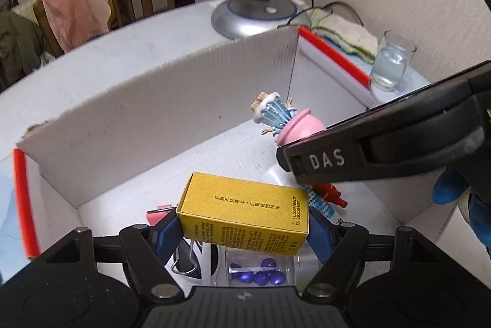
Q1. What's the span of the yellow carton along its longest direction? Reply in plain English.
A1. Around 6.5 centimeters long.

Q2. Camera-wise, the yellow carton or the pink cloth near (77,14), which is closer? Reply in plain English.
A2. The yellow carton is closer to the camera.

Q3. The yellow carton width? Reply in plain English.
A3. Maybe 3.6 centimeters.

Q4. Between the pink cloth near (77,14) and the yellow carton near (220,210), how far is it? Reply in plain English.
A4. Close to 97.4 centimeters.

